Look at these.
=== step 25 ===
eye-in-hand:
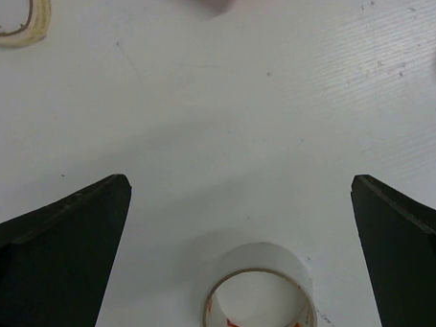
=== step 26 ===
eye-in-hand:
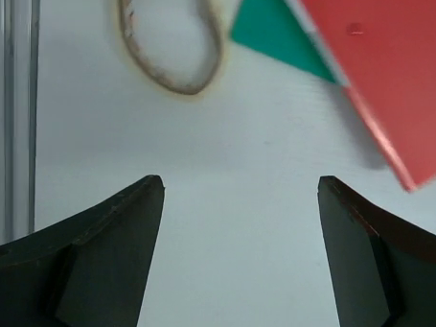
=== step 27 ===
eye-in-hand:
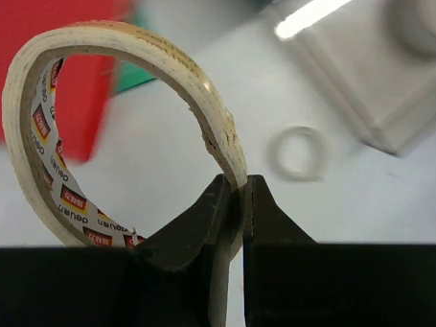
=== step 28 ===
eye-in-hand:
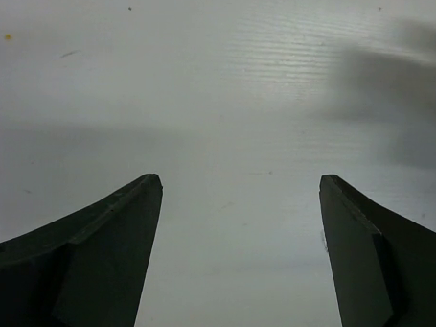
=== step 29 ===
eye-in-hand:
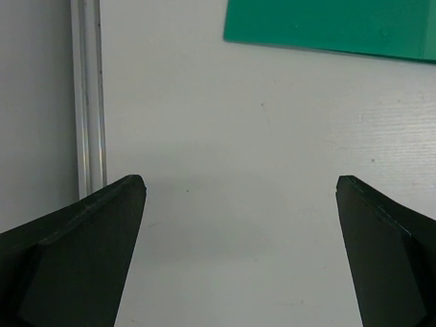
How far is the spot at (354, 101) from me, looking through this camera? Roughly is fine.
360 millimetres.
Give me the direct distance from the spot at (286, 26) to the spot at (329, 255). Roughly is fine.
235 millimetres.
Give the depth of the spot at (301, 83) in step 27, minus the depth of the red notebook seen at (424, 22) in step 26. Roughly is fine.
125 millimetres.
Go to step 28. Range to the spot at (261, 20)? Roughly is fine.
274 millimetres.
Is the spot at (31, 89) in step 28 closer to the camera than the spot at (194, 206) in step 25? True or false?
True.
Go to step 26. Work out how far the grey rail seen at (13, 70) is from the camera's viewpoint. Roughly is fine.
288 millimetres.
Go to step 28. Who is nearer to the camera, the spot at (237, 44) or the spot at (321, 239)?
The spot at (237, 44).
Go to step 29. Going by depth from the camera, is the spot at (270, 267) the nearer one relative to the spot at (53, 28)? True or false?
True.
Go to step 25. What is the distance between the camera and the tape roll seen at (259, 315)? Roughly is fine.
320 millimetres.
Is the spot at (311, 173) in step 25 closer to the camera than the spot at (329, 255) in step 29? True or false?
True.
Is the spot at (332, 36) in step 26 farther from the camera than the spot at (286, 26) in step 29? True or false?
False.
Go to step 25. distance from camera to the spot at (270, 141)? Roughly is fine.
296 millimetres.
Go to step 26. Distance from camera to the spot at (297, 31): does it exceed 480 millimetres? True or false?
False.
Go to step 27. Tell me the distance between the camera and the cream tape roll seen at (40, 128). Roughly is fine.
138 millimetres.
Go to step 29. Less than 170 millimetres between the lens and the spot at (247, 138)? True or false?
False.
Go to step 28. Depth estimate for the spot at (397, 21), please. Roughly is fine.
283 millimetres.
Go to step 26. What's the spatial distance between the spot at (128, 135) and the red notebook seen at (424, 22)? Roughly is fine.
221 millimetres.
